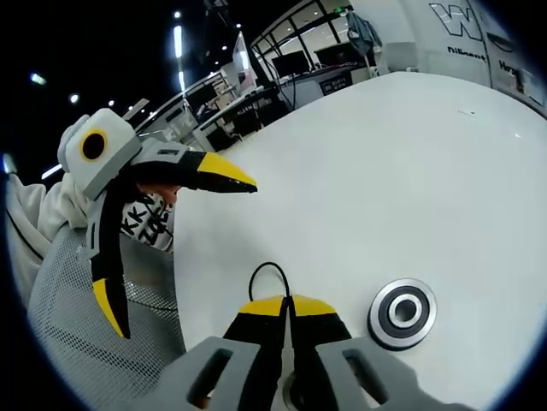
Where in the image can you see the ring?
(267, 276)

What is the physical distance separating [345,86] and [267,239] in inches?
87.52

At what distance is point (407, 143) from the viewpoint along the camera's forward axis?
0.190 m

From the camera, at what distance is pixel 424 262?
0.313 ft

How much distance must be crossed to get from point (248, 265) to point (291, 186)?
112 millimetres

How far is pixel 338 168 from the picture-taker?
21.2 cm

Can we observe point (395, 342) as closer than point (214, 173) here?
Yes

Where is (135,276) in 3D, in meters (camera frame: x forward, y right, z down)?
(0.163, -0.187, 0.083)

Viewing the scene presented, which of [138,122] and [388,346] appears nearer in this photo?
[388,346]

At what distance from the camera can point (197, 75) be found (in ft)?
11.147

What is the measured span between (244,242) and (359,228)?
0.116 m

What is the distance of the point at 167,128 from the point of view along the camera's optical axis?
3.836 meters

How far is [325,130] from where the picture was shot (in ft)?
1.024

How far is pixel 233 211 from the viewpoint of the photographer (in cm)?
24.1

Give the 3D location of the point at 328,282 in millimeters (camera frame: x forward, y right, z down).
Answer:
(121, 33, 52)

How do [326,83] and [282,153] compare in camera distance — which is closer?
[282,153]

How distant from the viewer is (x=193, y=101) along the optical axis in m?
2.689

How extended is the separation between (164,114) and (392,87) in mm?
5318
